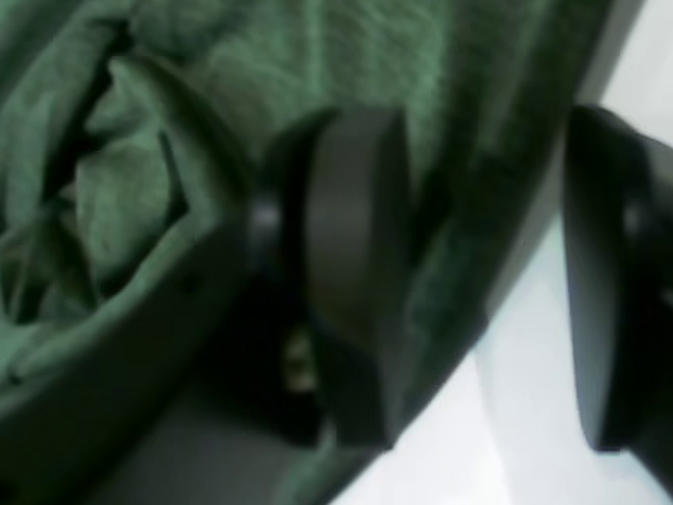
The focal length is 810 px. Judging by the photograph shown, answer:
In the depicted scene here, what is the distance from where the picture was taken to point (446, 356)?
12.3cm

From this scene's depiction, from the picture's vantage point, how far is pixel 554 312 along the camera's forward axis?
11.2cm

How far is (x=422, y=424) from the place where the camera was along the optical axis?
13.1 centimetres

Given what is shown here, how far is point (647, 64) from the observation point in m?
0.09

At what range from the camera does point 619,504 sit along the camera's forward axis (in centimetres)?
10.5

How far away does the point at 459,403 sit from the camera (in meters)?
0.12

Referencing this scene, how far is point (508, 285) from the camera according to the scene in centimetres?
11.2
